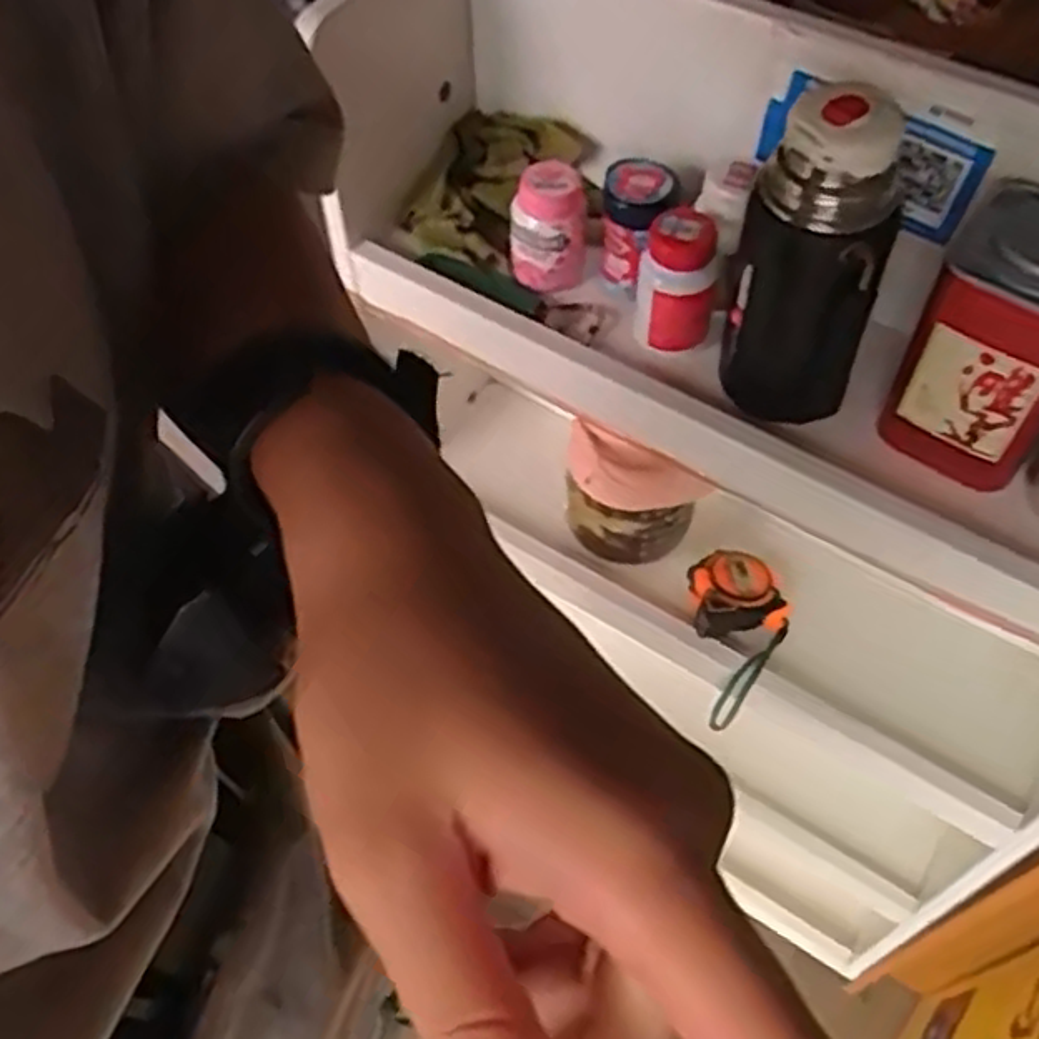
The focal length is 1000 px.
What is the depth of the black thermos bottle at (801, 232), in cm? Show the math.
Edges: (868, 84), (756, 420)
Real size: about 19.3 cm
Size in pixels = sqrt((868 - 756)^2 + (420 - 84)^2) = 354 px
Depth = focal length * real size / size in pixels = 1000 * 19.3 / 354 = 54.5 cm
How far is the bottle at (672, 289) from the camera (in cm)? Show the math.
Edges: (687, 206), (667, 353)
Real size: about 9.3 cm
Size in pixels = sqrt((687 - 667)^2 + (353 - 206)^2) = 148 px
Depth = focal length * real size / size in pixels = 1000 * 9.3 / 148 = 62.8 cm
